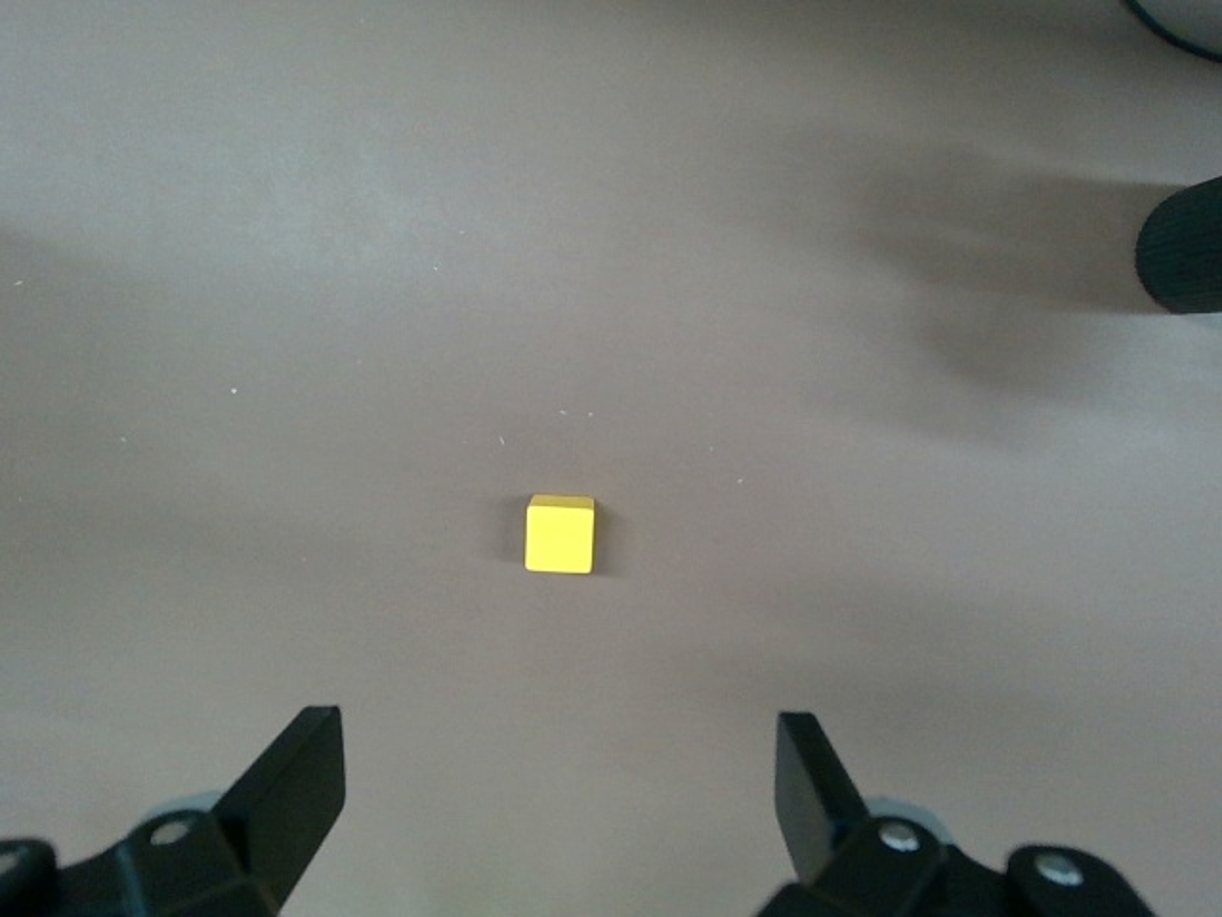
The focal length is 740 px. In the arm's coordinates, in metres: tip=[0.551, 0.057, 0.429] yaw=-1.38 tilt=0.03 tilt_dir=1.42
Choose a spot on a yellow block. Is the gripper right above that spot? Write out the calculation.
Yellow block: at (558, 520)
Going straight down, the gripper lands at: (614, 479)
Gap right in the image ≈ -0.041 m
Gap up in the image ≈ -0.025 m
Image right, in the arm's axes = (cos(yaw), sin(yaw)) = (cos(-1.38), sin(-1.38)) = (0.190, -0.982)
Image up, in the arm's axes = (-sin(yaw), cos(yaw)) = (0.982, 0.190)
Move = gap right × image right + gap up × image up = -0.041 × (0.190, -0.982) + (-0.025) × (0.982, 0.190) = (-0.032, 0.036) m
Target = tip + move = (0.551, 0.057) + (-0.032, 0.036) = (0.519, 0.093) m
Distance to move = √((-0.032)² + 0.036²) = 0.048 m
Lined up (within 0.02 m)? 0.048 ≥ 0.02, so no
